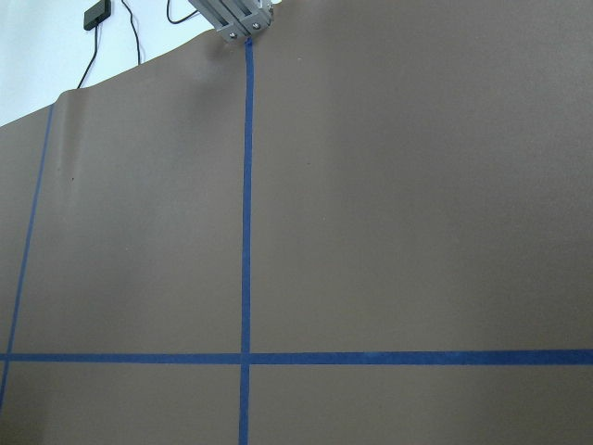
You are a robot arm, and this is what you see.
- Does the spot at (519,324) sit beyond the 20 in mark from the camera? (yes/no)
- no
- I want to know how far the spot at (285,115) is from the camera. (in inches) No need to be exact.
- 18 in
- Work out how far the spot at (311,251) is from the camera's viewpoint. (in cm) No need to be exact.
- 40 cm
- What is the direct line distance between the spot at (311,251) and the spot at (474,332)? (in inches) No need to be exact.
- 6 in
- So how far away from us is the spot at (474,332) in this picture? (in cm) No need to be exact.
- 32 cm
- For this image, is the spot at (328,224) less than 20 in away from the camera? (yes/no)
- yes
